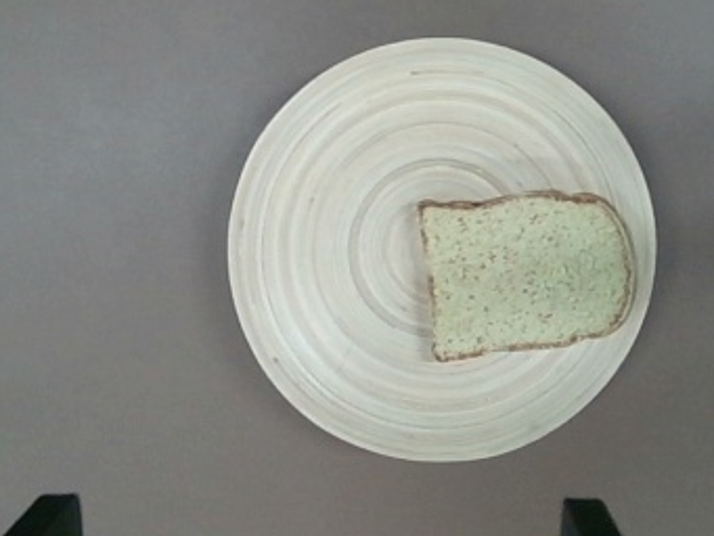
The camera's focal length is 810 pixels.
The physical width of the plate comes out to 30.4 centimetres.
